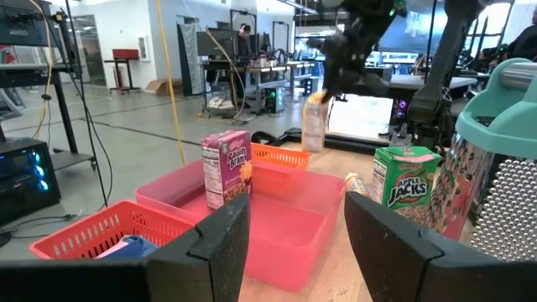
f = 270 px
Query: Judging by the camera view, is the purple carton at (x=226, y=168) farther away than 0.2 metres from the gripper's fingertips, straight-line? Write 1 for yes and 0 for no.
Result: 1
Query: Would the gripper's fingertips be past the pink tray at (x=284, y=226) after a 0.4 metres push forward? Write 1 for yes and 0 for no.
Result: 1
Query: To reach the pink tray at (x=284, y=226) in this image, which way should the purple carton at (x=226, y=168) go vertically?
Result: Down
